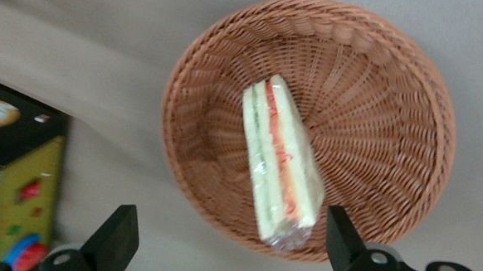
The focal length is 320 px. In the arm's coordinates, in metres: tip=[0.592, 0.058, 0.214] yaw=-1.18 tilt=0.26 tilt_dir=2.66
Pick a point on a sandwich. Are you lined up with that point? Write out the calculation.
Sandwich: at (280, 160)
Going straight down, the gripper lands at: (278, 108)
Error right in the image ≈ 0.007 m
Error up in the image ≈ -0.038 m
Image right, in the arm's axes = (cos(yaw), sin(yaw)) = (cos(-1.18), sin(-1.18)) = (0.381, -0.925)
Image up, in the arm's axes = (-sin(yaw), cos(yaw)) = (0.925, 0.381)
Move = error right × image right + error up × image up = 0.007 × (0.381, -0.925) + (-0.038) × (0.925, 0.381) = (-0.032, -0.021) m
New position = tip + move = (0.592, 0.058) + (-0.032, -0.021) = (0.560, 0.037) m
Length of the move = √((-0.032)² + (-0.021)²) = 0.038 m
Lined up (within 0.02 m)? 0.038 ≥ 0.02, so no
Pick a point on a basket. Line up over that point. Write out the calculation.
Basket: at (389, 153)
Going straight down, the gripper lands at: (278, 108)
Error right in the image ≈ 0.117 m
Error up in the image ≈ -0.061 m
Image right, in the arm's axes = (cos(yaw), sin(yaw)) = (cos(-1.18), sin(-1.18)) = (0.381, -0.925)
Image up, in the arm's axes = (-sin(yaw), cos(yaw)) = (0.925, 0.381)
Move = error right × image right + error up × image up = 0.117 × (0.381, -0.925) + (-0.061) × (0.925, 0.381) = (-0.012, -0.131) m
New position = tip + move = (0.592, 0.058) + (-0.012, -0.131) = (0.580, -0.073) m
Length of the move = √((-0.012)² + (-0.131)²) = 0.132 m
Already lined up (within 0.02 m)? 0.132 ≥ 0.02, so no
